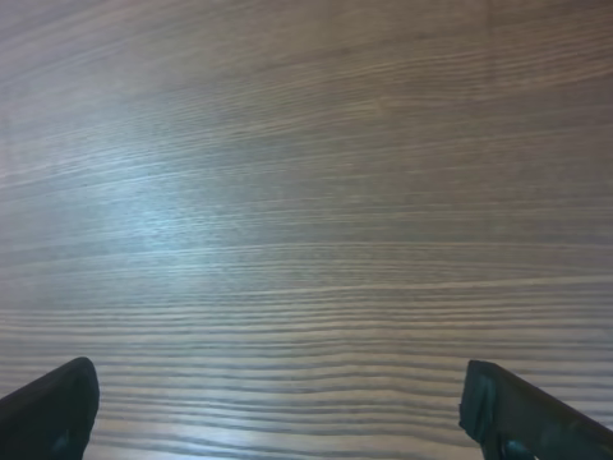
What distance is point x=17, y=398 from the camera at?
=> Approximately 0.068 meters.
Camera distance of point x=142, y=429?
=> The camera is 0.338 meters from point x=142, y=429.
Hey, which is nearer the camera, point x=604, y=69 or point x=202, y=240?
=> It looks like point x=604, y=69 is nearer.
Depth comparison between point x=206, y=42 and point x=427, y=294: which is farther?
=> Farther: point x=206, y=42
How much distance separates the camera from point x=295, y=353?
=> 0.305 meters from the camera.
